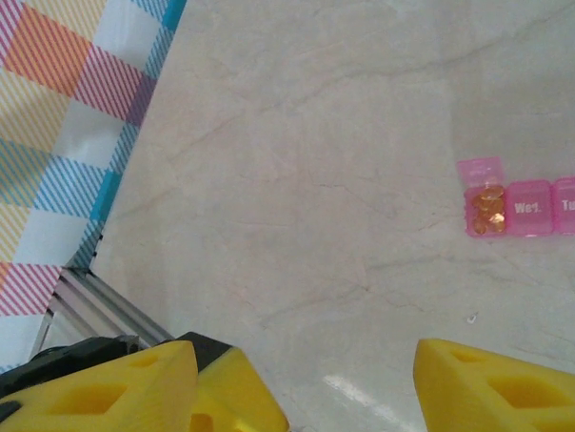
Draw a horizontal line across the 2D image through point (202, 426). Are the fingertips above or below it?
above
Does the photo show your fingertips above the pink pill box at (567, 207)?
no
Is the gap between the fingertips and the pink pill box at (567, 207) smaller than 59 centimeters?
yes
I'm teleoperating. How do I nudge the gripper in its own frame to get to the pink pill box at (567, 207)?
17.9 centimeters to the right; 3.1 centimeters down; 16.1 centimeters forward
